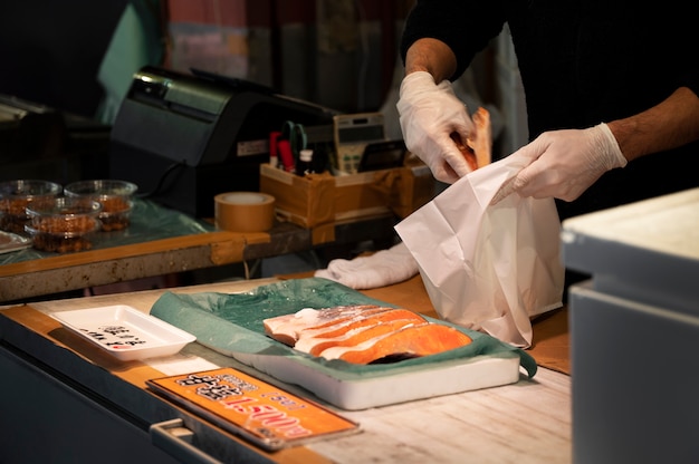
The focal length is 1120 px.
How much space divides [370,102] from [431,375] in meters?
3.89

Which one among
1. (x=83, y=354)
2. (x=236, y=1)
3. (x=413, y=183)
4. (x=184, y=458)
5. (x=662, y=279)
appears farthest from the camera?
(x=236, y=1)

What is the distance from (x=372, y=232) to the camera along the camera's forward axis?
3529 mm

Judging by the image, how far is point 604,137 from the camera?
244 cm

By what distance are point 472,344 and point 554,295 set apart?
56 cm

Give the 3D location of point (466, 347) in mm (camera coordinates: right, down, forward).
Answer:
(222, 220, 2125)

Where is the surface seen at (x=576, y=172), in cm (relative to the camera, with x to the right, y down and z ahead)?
(49, -13, 242)

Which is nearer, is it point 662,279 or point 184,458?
point 662,279

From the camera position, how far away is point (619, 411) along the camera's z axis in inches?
63.6

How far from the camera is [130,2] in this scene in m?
5.47

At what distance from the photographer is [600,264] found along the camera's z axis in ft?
5.14

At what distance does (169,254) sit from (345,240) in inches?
23.3

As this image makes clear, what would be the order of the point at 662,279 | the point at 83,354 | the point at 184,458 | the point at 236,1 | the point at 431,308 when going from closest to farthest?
the point at 662,279, the point at 184,458, the point at 83,354, the point at 431,308, the point at 236,1

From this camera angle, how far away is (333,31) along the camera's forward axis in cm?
559

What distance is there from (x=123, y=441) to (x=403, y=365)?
59 centimetres

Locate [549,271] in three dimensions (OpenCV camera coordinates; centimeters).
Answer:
(47, 9, 261)

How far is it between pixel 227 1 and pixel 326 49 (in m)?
0.60

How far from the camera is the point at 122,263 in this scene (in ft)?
10.1

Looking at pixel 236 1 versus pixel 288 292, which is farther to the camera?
pixel 236 1

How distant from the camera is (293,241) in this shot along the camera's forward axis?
11.0 ft

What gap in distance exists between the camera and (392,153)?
350cm

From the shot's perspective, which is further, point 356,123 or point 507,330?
point 356,123

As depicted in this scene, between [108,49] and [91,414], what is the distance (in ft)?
12.3
